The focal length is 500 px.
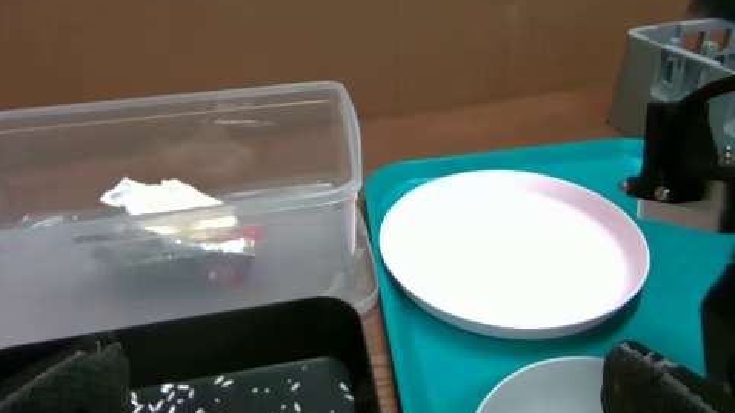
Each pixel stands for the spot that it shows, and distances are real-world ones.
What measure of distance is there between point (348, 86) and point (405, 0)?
0.119m

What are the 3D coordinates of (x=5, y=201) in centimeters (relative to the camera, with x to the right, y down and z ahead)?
(-31.4, -0.4, 43.0)

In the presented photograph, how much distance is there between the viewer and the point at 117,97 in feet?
1.832

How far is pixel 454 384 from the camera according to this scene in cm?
28.7

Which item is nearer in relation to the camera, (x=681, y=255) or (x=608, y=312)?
(x=608, y=312)

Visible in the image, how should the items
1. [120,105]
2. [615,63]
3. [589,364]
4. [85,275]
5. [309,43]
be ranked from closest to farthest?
[589,364] < [85,275] < [120,105] < [309,43] < [615,63]

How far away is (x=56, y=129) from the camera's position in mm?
413

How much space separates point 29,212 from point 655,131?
48.8 centimetres

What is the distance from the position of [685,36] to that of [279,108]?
1.483 feet

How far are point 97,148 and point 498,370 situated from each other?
14.46 inches

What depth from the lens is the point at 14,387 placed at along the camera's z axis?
0.069m

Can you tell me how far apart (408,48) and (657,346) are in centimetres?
41.9

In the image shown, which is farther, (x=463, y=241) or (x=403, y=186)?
(x=403, y=186)

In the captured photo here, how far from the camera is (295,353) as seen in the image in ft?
1.000

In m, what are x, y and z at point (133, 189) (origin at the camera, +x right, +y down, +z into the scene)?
(-0.189, -0.014, 0.401)

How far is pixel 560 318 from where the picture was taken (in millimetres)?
316

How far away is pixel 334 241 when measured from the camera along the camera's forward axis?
30.1 centimetres

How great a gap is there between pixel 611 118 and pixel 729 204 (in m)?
0.418

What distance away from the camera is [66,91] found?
54.5cm

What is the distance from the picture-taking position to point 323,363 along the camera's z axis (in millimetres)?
304

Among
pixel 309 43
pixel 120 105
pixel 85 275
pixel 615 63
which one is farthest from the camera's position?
pixel 615 63

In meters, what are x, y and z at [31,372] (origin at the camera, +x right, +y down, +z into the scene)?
(-0.050, 0.024, 0.074)

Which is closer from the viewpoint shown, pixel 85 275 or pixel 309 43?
pixel 85 275
